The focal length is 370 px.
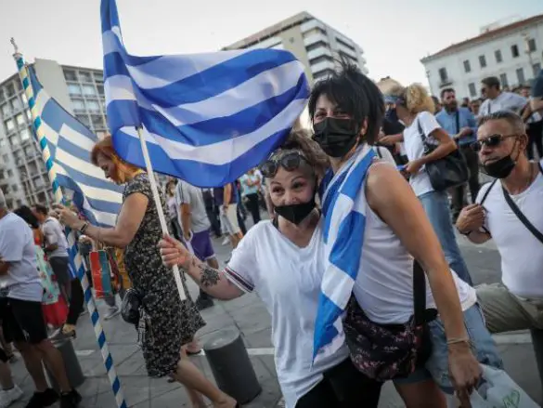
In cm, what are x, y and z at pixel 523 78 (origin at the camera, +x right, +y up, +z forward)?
(4082, 2026, 5974)

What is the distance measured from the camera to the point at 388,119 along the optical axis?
4.78 meters

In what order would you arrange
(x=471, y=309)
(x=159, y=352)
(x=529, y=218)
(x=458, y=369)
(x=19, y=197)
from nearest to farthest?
(x=458, y=369) < (x=471, y=309) < (x=529, y=218) < (x=159, y=352) < (x=19, y=197)

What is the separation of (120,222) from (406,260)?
180cm

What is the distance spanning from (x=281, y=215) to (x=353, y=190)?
42 cm

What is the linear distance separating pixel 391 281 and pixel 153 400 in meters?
2.99

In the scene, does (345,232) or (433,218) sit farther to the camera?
(433,218)

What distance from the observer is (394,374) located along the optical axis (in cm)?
146

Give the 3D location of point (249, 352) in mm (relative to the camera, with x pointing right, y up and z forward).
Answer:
(-228, -1528, 3833)

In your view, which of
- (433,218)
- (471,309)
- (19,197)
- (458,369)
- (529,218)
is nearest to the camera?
(458,369)

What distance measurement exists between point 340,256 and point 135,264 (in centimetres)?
182

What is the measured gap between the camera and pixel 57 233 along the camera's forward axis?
6.37m

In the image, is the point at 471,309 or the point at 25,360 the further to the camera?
the point at 25,360

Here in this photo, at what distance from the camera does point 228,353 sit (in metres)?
2.95

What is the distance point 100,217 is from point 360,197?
2.33 metres

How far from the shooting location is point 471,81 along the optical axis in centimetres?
6446

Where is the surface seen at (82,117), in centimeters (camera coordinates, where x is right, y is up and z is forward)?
(-3772, 1721, 7458)

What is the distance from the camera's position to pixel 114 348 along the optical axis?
506cm

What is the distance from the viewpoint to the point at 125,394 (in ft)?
12.3

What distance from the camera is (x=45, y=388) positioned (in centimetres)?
396

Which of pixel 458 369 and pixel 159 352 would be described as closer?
pixel 458 369

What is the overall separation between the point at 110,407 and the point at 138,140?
290 cm

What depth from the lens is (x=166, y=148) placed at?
7.13 feet
